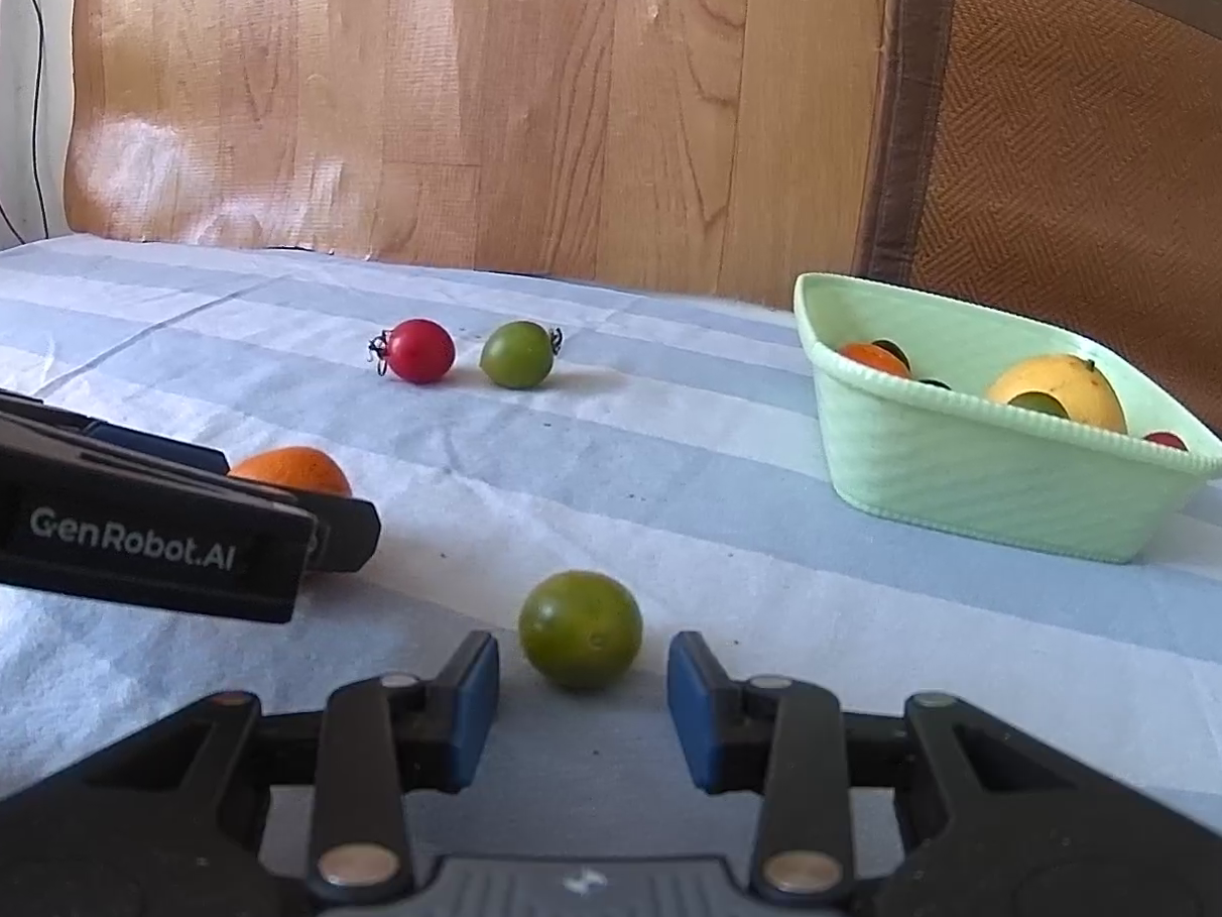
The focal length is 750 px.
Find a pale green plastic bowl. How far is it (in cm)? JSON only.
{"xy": [952, 459], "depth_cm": 22.0}
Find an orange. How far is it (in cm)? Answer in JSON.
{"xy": [320, 468], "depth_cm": 19.3}
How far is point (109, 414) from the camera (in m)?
0.270
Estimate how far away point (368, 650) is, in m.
0.174
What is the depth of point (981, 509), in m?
0.229
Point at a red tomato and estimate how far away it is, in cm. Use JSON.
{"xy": [414, 350], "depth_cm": 30.6}
